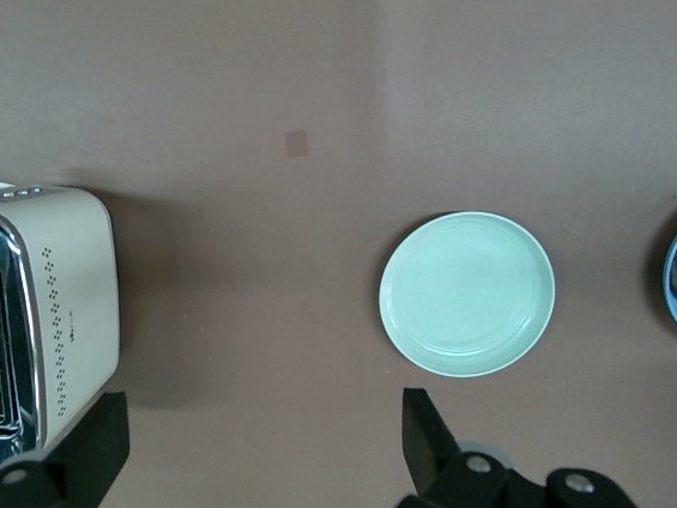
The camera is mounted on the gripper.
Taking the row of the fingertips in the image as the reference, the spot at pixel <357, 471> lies below it.
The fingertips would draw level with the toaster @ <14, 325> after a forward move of 22.5 cm.
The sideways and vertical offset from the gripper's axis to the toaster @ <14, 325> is 23.1 cm left and 4.3 cm down.
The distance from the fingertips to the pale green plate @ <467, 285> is 43.4 cm.
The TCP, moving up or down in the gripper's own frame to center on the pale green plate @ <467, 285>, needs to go 4.2 cm down.
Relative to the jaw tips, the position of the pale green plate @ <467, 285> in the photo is higher.
